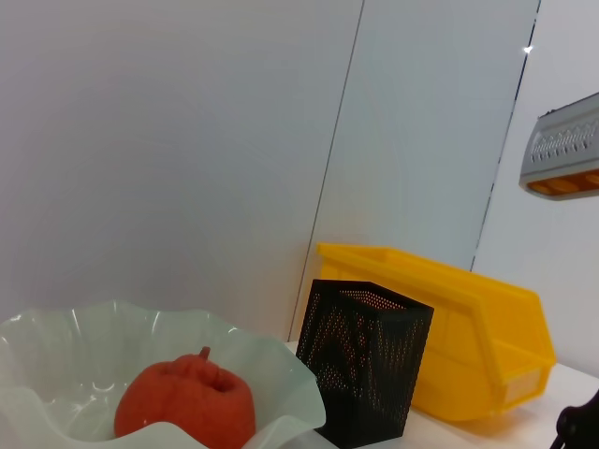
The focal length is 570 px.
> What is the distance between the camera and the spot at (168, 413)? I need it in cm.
32.8
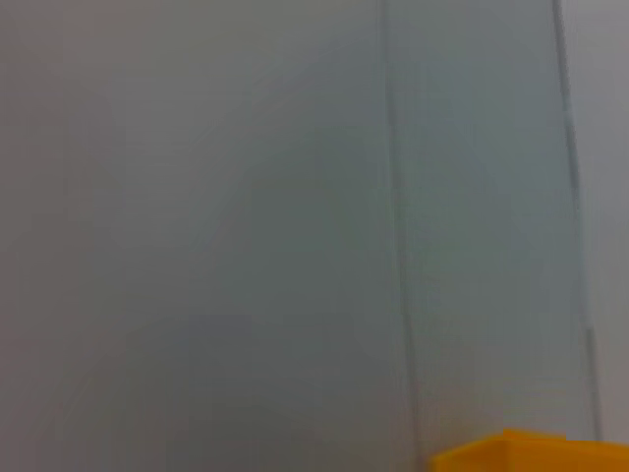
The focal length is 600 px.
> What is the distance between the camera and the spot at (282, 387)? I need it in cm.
44.6
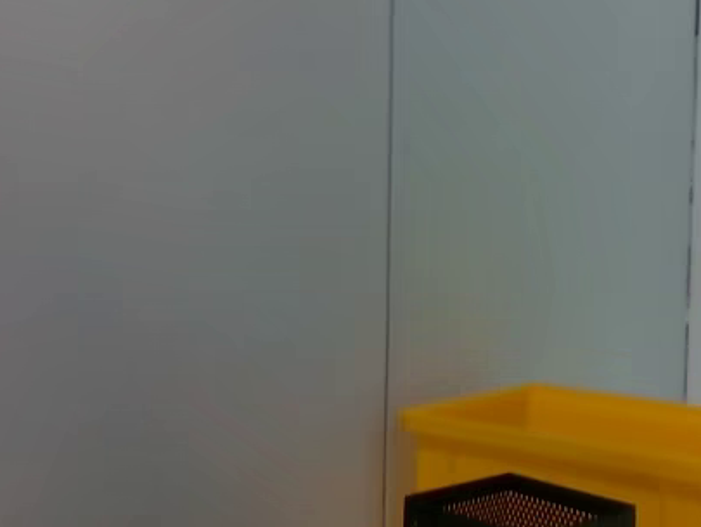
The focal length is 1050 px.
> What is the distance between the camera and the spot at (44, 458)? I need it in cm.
45.6
